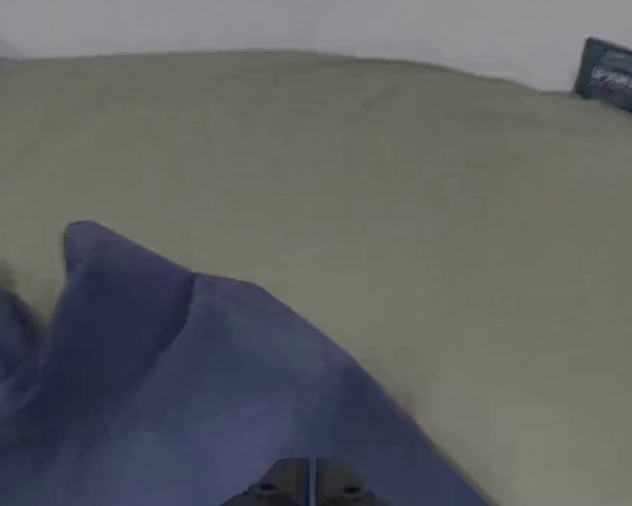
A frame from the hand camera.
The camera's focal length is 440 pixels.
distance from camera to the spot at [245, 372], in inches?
Around 8.5 inches
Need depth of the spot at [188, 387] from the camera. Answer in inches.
Around 8.3 inches
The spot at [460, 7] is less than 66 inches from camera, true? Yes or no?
Yes
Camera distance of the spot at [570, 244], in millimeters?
Around 347 millimeters
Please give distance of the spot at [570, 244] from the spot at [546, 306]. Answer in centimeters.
Around 9.3 centimeters
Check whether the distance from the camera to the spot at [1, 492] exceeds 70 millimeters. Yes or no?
Yes
